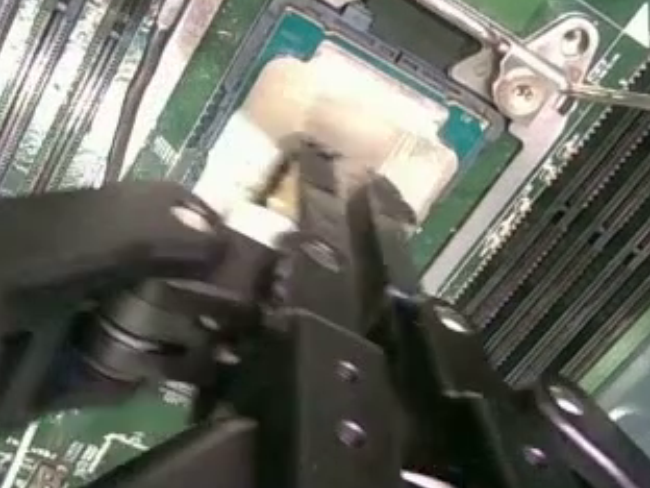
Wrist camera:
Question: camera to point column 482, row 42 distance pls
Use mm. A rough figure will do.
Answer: 154 mm.

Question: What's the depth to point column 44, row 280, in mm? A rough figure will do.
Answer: 85 mm.

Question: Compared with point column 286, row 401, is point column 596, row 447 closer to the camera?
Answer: No.

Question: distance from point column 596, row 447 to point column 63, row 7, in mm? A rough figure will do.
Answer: 113 mm.

